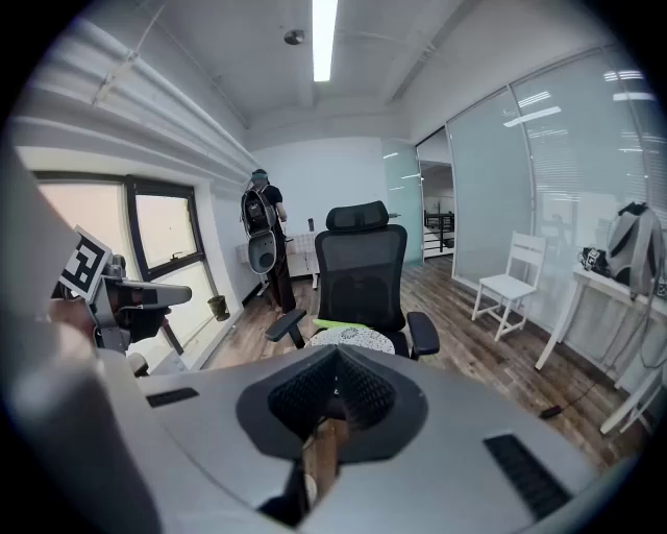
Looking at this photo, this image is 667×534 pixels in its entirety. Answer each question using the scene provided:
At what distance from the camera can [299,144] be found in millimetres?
2279

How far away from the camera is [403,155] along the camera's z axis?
2493mm

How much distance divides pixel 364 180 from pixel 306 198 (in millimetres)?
1052

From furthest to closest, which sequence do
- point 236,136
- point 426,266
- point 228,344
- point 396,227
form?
point 426,266 → point 236,136 → point 228,344 → point 396,227

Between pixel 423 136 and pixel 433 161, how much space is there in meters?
0.550

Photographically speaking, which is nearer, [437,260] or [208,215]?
[208,215]

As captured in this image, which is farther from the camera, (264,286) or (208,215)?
(264,286)

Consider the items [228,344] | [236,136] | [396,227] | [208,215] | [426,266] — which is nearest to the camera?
[396,227]

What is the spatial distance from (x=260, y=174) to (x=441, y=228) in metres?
3.654

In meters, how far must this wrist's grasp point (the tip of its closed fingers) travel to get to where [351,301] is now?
0.761

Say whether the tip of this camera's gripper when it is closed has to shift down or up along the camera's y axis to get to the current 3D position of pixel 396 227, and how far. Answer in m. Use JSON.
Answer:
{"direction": "up", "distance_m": 0.267}

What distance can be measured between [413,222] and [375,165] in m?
1.287

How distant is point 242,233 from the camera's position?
2.335 m

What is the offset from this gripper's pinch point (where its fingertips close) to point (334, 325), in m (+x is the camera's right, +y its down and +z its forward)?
(-0.005, 0.274, 0.745)

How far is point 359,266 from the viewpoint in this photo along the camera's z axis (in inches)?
33.48

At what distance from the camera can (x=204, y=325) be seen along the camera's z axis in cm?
153.1

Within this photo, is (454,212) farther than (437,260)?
No

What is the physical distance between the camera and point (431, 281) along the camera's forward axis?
7.244 ft

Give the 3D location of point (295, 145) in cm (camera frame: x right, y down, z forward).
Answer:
(-70.2, -210.2, 227.5)

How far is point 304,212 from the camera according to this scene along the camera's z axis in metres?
2.596

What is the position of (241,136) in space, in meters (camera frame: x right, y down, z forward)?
(-1.637, -2.268, 2.002)

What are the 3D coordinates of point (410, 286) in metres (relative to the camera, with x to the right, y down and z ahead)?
(1.087, 0.277, 2.188)

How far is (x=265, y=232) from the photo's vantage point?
5.467ft

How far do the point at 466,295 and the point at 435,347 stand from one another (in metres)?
1.869

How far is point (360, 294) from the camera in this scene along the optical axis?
0.837m

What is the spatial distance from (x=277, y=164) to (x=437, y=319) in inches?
126.04

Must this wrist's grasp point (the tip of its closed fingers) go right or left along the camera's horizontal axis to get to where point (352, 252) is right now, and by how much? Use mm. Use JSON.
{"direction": "right", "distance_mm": 99}
